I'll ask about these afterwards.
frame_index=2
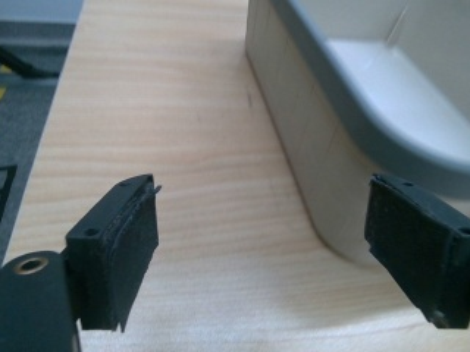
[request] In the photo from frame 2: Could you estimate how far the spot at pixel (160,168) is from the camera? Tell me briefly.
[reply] About 20.5 centimetres.
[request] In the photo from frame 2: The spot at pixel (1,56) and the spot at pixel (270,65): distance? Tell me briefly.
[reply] They're about 122.7 centimetres apart.
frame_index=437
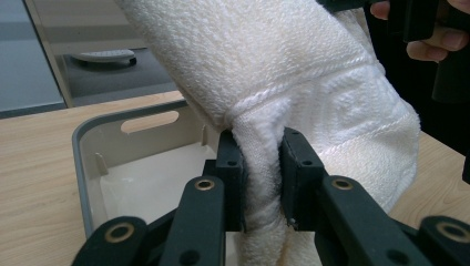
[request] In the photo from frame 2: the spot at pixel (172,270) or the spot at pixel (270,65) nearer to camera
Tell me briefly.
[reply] The spot at pixel (172,270) is the nearer one.
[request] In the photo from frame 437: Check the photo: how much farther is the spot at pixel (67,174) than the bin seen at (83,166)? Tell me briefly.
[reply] About 7.8 centimetres further away.
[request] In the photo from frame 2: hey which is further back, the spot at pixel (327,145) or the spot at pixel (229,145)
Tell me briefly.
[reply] The spot at pixel (229,145), I'd say.
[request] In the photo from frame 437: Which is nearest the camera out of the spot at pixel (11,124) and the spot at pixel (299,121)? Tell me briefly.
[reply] Should be the spot at pixel (299,121).
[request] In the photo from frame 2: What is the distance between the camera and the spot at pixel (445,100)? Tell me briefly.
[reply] 29.4 centimetres.
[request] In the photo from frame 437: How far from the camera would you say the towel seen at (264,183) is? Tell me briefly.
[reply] The towel seen at (264,183) sits about 8.8 centimetres away.
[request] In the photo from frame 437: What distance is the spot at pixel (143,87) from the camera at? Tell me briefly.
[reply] Looks like 160.6 centimetres.
